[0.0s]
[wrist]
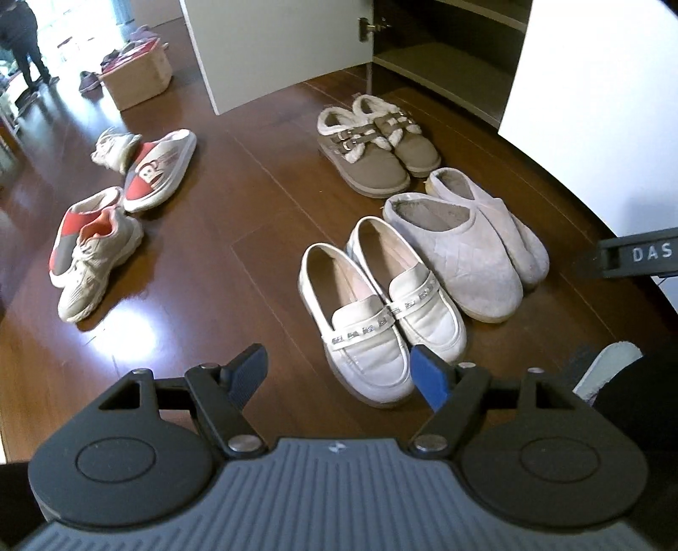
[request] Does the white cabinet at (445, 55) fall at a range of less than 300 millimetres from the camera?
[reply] No.
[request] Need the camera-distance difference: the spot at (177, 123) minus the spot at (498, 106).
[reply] The depth of the spot at (177, 123) exceeds that of the spot at (498, 106) by 254 millimetres.
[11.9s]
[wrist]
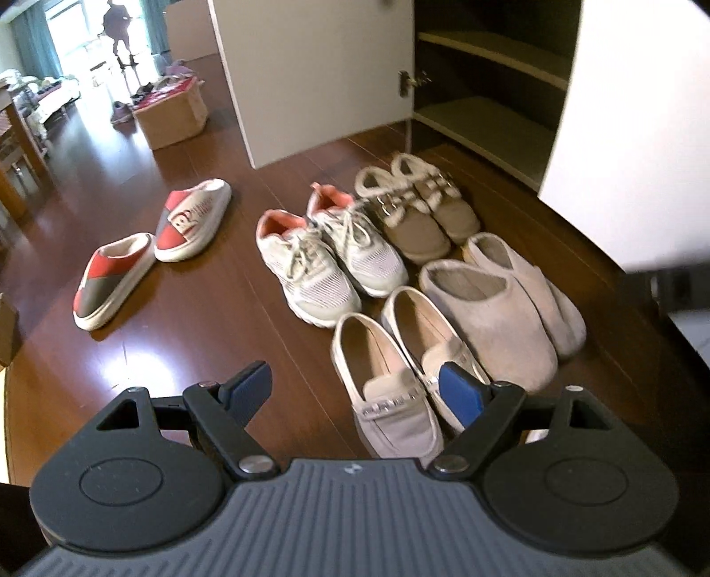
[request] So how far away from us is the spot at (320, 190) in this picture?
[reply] The distance from the camera to the spot at (320, 190) is 587 millimetres.
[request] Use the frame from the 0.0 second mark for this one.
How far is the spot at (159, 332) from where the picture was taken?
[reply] The distance from the camera to the spot at (159, 332) is 455 millimetres.
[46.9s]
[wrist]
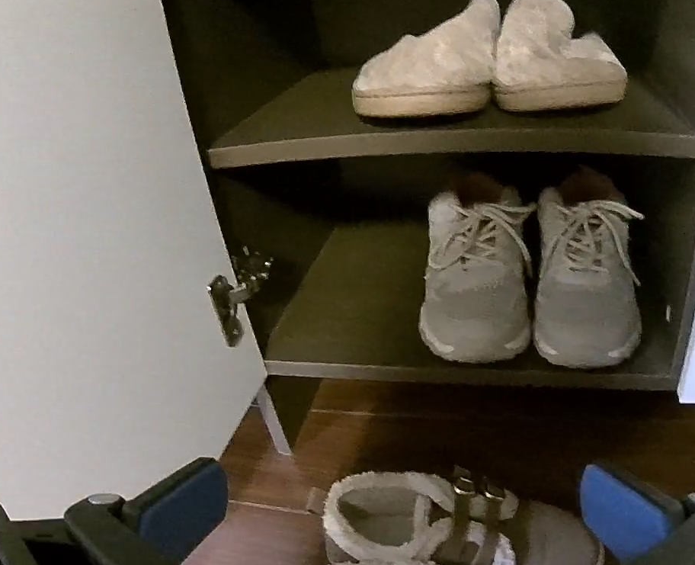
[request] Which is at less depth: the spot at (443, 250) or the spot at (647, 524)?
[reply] In this photo, of the spot at (443, 250) and the spot at (647, 524), the one closer to the camera is the spot at (647, 524).
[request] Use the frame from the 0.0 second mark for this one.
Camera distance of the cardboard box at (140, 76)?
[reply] The cardboard box at (140, 76) is at a depth of 816 millimetres.
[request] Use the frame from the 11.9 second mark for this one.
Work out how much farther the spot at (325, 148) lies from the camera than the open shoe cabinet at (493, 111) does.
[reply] From the viewpoint, the spot at (325, 148) is farther than the open shoe cabinet at (493, 111) by approximately 152 millimetres.
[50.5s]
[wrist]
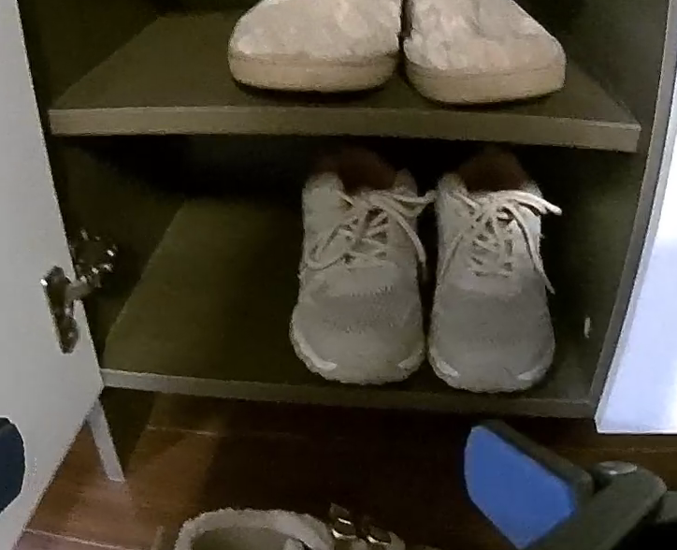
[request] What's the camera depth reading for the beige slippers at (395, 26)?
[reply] The scene depth at the beige slippers at (395, 26) is 393 millimetres.
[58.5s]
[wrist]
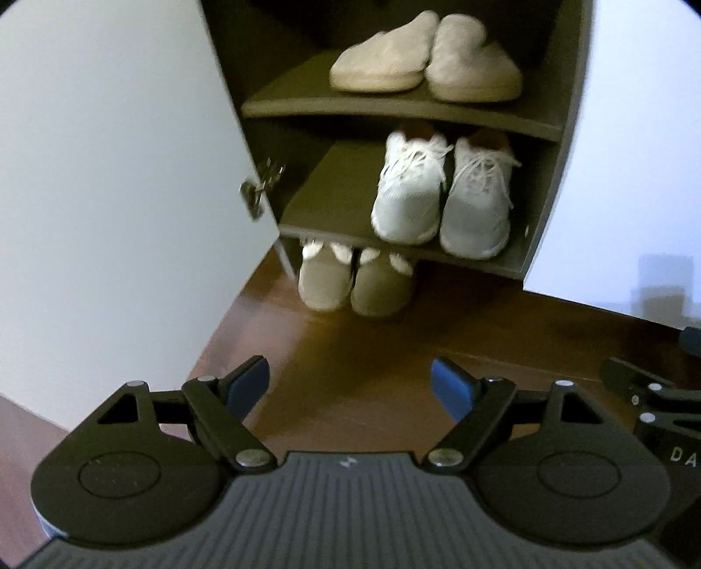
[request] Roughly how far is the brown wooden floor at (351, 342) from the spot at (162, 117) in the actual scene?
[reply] The distance from the brown wooden floor at (351, 342) to the spot at (162, 117) is 418 millimetres.
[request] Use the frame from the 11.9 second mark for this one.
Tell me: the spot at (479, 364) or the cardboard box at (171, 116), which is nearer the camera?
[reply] In the depth comparison of the spot at (479, 364) and the cardboard box at (171, 116), the closer one is the spot at (479, 364).
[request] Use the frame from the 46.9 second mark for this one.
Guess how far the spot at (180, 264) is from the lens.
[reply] The spot at (180, 264) has a depth from the camera of 416 millimetres.
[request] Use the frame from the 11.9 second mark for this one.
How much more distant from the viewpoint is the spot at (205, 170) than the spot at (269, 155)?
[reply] From the viewpoint, the spot at (205, 170) is farther than the spot at (269, 155) by approximately 253 millimetres.
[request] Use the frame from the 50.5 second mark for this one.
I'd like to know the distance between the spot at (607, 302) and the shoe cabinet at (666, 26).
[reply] The Euclidean distance from the spot at (607, 302) to the shoe cabinet at (666, 26) measures 187 millimetres.
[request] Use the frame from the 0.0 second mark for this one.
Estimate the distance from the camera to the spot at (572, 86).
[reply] In camera coordinates, the spot at (572, 86) has a depth of 301 millimetres.
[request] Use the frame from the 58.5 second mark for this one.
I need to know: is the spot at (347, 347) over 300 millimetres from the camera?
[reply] Yes.
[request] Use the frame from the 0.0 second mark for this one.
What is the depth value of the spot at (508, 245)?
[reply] The distance between the camera and the spot at (508, 245) comes out to 434 millimetres.
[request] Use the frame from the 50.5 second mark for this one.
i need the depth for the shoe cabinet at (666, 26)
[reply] In camera coordinates, the shoe cabinet at (666, 26) has a depth of 329 millimetres.
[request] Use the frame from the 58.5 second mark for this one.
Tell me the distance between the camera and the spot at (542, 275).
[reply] The distance between the camera and the spot at (542, 275) comes out to 368 millimetres.
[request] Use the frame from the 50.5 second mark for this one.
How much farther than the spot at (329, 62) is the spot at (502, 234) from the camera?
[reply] Seen from the camera, the spot at (502, 234) lies further off than the spot at (329, 62) by about 102 millimetres.
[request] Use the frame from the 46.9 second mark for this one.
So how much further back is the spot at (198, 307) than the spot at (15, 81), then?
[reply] Along the depth axis, the spot at (198, 307) lies beyond the spot at (15, 81) by 181 millimetres.
